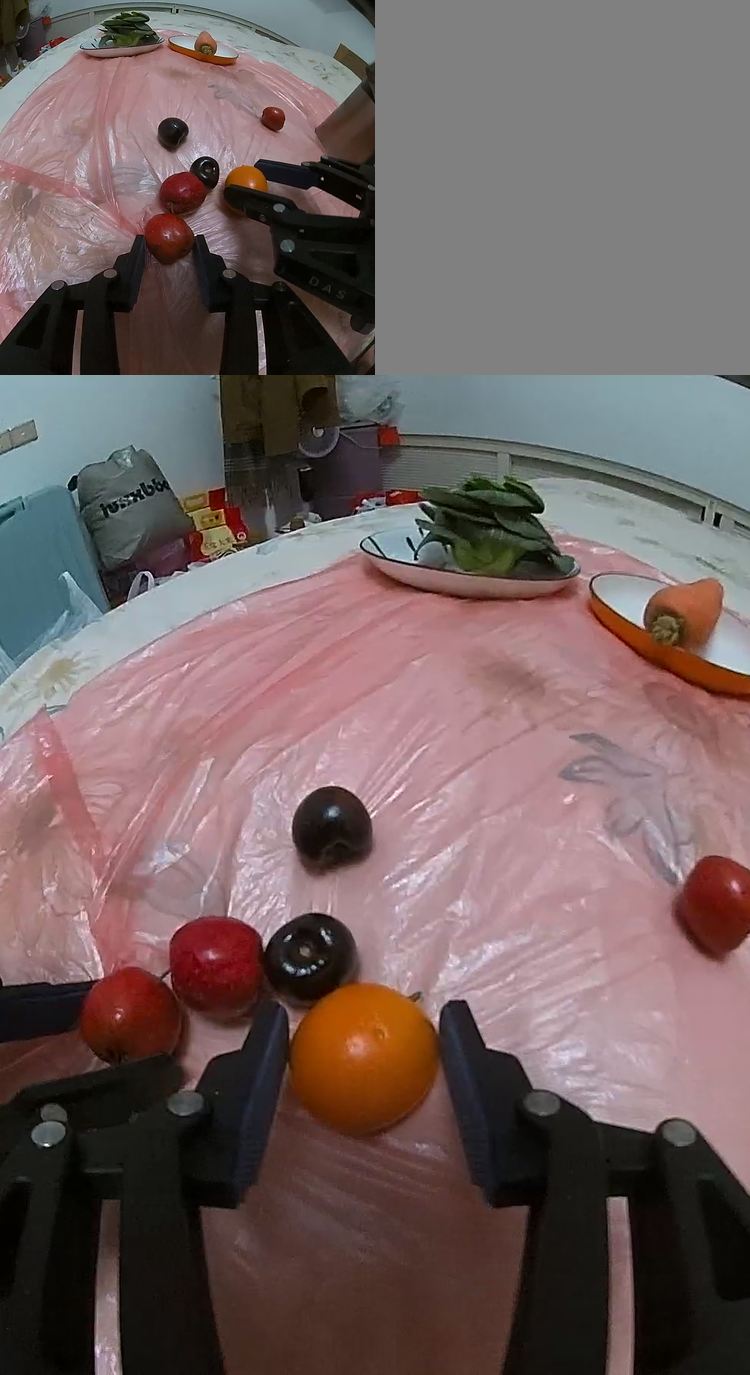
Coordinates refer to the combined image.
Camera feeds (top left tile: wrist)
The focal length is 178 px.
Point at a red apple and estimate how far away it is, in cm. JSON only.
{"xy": [169, 242], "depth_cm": 10.4}
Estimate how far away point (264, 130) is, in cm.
18.7
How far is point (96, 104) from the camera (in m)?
0.169
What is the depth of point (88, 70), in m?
0.213
